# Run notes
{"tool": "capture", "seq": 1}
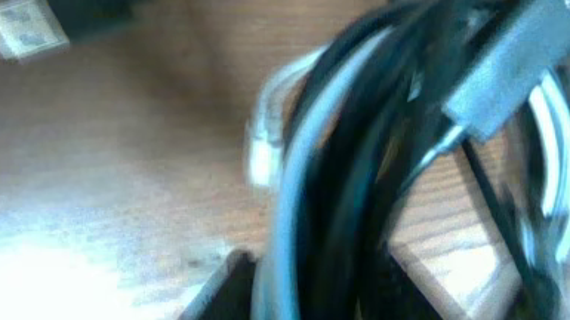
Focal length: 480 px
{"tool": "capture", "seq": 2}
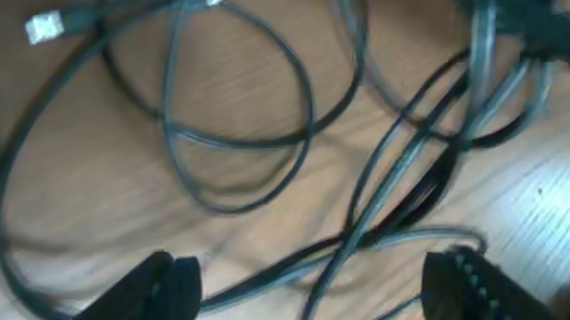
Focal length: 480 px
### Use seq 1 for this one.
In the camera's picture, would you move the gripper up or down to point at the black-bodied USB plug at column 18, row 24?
up

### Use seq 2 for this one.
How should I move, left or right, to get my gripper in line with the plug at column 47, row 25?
left

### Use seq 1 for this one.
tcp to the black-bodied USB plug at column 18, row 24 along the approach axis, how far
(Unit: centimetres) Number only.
6.5

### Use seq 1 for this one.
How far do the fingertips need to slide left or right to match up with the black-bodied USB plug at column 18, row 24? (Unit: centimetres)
8.6 left

